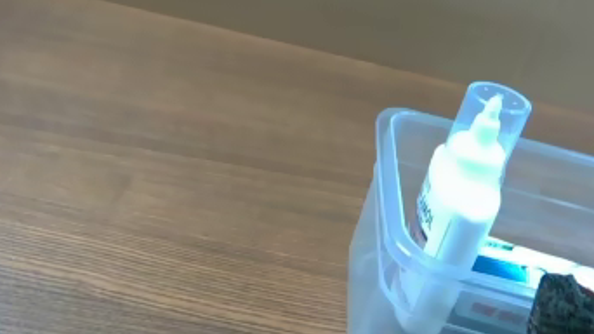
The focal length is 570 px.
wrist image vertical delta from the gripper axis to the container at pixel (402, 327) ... 12.2 cm down
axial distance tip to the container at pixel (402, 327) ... 10.5 cm
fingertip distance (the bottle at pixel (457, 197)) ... 18.6 cm
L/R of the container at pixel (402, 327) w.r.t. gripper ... Right
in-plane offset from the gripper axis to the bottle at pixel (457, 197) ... 9.0 cm right, 8.0 cm down
